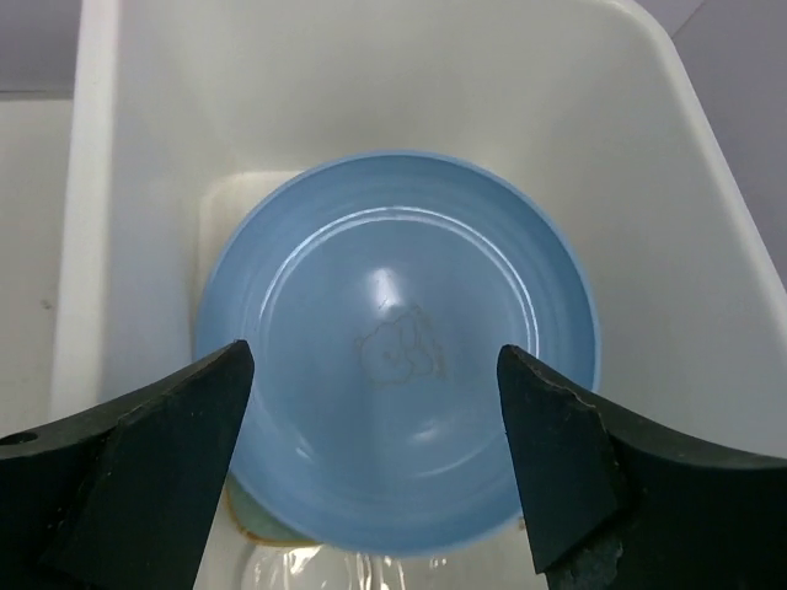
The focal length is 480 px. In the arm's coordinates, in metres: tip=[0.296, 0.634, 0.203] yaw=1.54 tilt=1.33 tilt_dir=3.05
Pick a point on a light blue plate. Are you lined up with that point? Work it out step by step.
Light blue plate: pixel (400, 357)
Where the gripper would land, going straight down: (325, 424)
Gap right in the image ≈ 0.040 m
Gap up in the image ≈ 0.040 m
Image right, in the arm's axes = (cos(yaw), sin(yaw)) = (cos(1.54), sin(1.54)) = (0.031, 1.000)
Image up, in the arm's axes = (-sin(yaw), cos(yaw)) = (-1.000, 0.031)
Move = gap right × image right + gap up × image up = 0.040 × (0.031, 1.000) + 0.040 × (-1.000, 0.031) = (-0.039, 0.041) m
Goal = tip + move = (0.296, 0.634) + (-0.039, 0.041) = (0.257, 0.675) m
Distance to move = √((-0.039)² + 0.041²) = 0.057 m
Lined up (within 0.02 m)? 0.057 ≥ 0.02, so no
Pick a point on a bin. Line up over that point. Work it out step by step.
Bin: pixel (689, 246)
Where the gripper would land, going straight down: (325, 424)
Gap right in the image ≈ 0.178 m
Gap up in the image ≈ 0.089 m
Image right, in the arm's axes = (cos(yaw), sin(yaw)) = (cos(1.54), sin(1.54)) = (0.031, 1.000)
Image up, in the arm's axes = (-sin(yaw), cos(yaw)) = (-1.000, 0.031)
Move = gap right × image right + gap up × image up = 0.178 × (0.031, 1.000) + 0.089 × (-1.000, 0.031) = (-0.083, 0.181) m
Goal = tip + move = (0.296, 0.634) + (-0.083, 0.181) = (0.213, 0.815) m
Distance to move = √((-0.083)² + 0.181²) = 0.199 m
Lined up before moving (within 0.02 m)? 0.199 ≥ 0.02, so no
